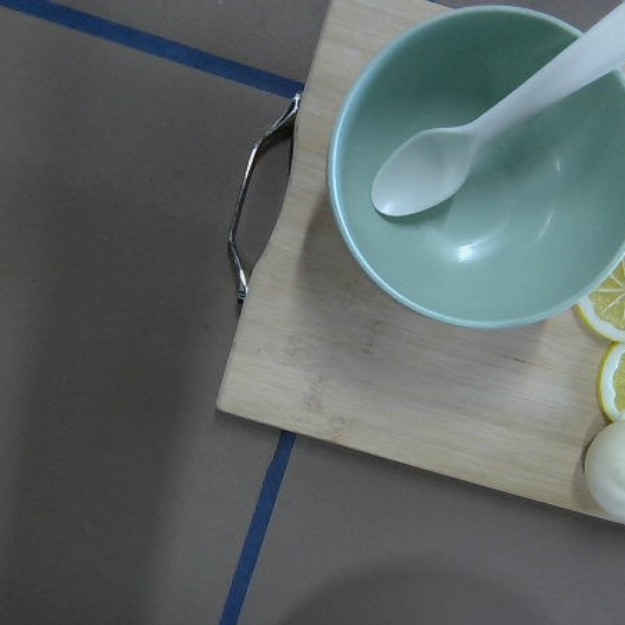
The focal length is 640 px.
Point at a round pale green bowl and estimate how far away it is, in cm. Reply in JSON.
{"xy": [520, 238], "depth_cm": 32.0}
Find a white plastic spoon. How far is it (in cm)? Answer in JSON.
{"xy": [422, 175], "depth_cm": 31.1}
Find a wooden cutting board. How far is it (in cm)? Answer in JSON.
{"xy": [327, 374], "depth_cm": 35.0}
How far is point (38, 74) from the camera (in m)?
0.34
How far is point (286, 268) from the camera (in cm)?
34.4
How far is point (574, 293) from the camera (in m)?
0.28
